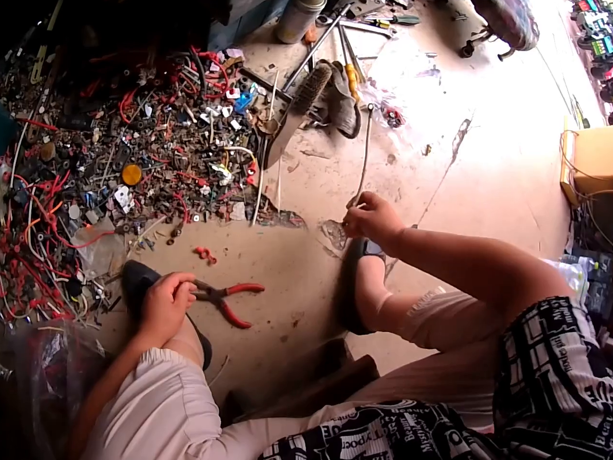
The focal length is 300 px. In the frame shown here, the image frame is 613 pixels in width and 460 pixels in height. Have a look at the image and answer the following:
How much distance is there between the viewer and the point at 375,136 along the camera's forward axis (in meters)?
0.632

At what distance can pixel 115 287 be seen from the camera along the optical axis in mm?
478

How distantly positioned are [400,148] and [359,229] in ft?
0.939

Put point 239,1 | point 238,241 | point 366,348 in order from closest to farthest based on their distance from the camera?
1. point 239,1
2. point 238,241
3. point 366,348

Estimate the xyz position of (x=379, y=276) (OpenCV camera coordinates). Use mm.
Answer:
(147, 95, 583)

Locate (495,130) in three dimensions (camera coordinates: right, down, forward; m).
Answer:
(0.635, -0.330, 0.808)

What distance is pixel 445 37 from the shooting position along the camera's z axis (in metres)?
0.717

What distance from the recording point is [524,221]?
0.917 m

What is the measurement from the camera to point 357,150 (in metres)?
0.627

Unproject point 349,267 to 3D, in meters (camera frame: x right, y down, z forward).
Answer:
(0.092, 0.080, 0.628)

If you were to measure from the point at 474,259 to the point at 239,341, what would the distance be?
1.529 feet

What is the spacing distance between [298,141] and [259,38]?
0.822 feet

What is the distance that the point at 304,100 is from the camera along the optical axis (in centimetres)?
53.3

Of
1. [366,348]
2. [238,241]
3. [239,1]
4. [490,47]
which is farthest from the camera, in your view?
[490,47]

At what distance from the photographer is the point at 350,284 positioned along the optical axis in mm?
632

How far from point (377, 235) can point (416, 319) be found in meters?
0.154

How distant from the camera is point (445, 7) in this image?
711 mm

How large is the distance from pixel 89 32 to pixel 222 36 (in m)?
0.288

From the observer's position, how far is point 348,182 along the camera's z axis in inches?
24.70

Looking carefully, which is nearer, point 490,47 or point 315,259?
point 315,259

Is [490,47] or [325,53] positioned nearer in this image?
[325,53]

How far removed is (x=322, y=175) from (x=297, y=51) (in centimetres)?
28.4

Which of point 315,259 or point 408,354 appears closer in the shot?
point 315,259
